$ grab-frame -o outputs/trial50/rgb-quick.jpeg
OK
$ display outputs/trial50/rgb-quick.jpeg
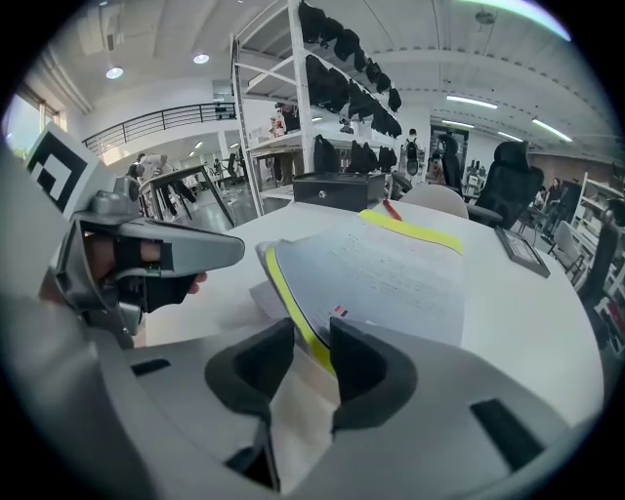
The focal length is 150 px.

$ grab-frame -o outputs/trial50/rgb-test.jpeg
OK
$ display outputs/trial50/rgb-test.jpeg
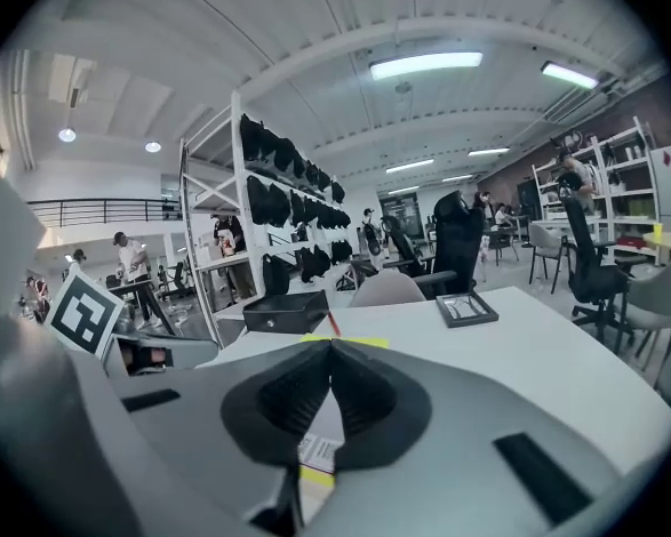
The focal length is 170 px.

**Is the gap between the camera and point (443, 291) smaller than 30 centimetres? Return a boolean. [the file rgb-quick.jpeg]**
true

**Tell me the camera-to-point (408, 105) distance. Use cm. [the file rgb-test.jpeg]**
roughly 188.9 centimetres

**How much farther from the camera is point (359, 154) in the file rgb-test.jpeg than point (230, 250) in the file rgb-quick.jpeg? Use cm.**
321.0 centimetres

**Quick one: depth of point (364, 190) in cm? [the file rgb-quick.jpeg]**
roughly 29.9 centimetres

